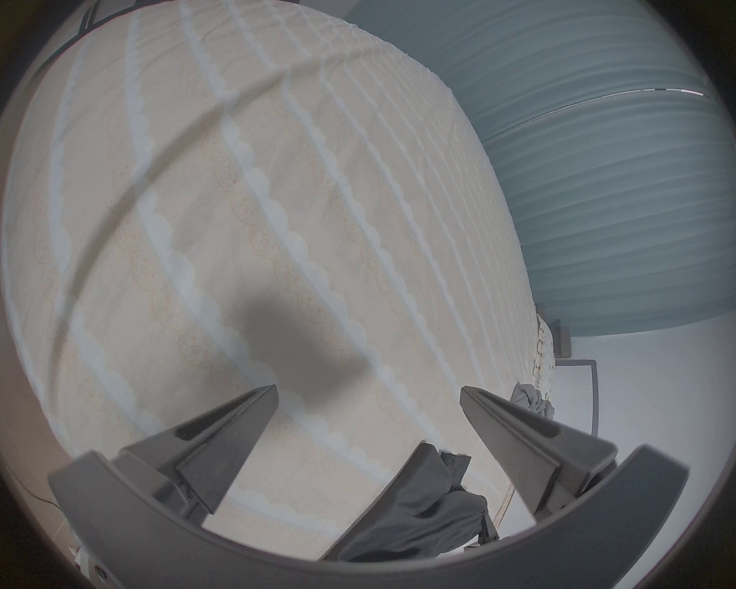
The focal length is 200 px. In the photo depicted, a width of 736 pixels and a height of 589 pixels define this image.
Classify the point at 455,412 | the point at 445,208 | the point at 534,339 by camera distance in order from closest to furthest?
1. the point at 455,412
2. the point at 445,208
3. the point at 534,339

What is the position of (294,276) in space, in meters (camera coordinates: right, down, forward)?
(-0.053, -0.013, 0.139)

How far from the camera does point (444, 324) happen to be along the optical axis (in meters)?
0.260

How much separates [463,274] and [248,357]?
0.324 metres

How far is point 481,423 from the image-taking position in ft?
0.228

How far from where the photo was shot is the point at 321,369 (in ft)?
0.468

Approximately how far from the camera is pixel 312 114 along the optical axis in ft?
0.518

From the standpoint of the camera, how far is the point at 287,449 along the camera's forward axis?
0.375ft

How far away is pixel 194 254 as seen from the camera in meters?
0.096

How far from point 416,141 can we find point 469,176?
0.861ft

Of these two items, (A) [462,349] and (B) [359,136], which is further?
(A) [462,349]

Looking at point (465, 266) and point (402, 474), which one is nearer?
point (402, 474)

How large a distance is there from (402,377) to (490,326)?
0.305m

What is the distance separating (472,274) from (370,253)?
0.254 metres

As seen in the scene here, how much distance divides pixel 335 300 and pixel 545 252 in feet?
5.360

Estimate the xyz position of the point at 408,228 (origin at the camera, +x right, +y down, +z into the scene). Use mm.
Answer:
(50, -80, 232)

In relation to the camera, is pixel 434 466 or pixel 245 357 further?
pixel 434 466

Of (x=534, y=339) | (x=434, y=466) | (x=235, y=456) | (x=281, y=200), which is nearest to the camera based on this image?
(x=235, y=456)

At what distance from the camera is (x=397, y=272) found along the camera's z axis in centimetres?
21.0

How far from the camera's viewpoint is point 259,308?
121 millimetres

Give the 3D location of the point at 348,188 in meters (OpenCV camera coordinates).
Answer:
(-0.018, -0.103, 0.179)

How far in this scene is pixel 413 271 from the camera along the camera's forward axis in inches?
8.97

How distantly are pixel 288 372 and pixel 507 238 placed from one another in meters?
0.873
